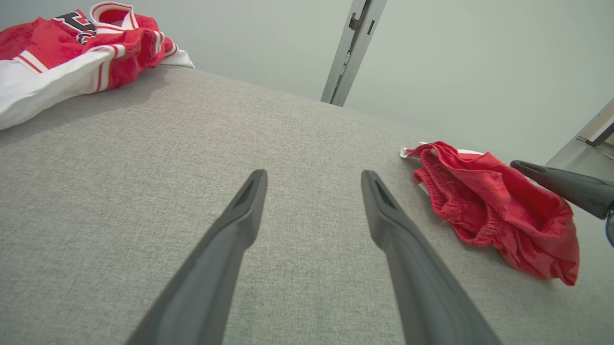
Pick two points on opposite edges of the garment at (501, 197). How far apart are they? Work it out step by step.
Real span ≈ 8.0 cm
Endpoints: (473, 245), (518, 171)
Span in pixels = √((518 - 473)² + (245 - 171)²) = 87 px
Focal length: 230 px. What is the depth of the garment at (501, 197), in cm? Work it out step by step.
Depth = focal length × real span / span in pixels = 230 × 8.0 / 87 = 21.1 cm
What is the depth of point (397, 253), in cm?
7.0
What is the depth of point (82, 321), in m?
0.118
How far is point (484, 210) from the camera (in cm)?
22.1
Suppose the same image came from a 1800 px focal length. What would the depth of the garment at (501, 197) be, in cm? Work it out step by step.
Depth = focal length × real span / span in pixels = 1800 × 8.0 / 87 = 165.5 cm
